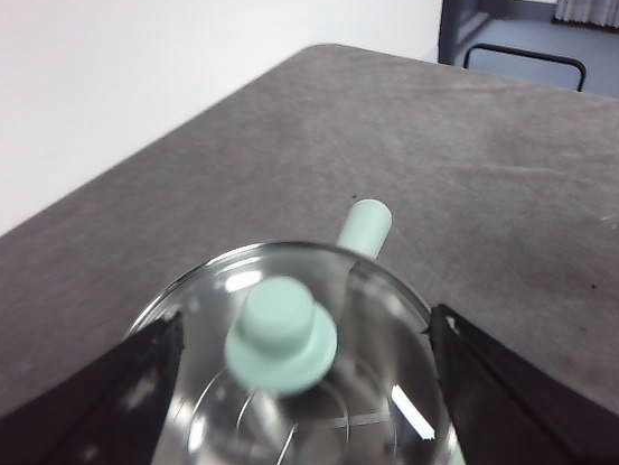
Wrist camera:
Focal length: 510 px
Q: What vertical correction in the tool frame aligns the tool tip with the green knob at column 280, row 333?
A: 5.2 cm down
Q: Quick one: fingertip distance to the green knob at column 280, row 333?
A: about 8.8 cm
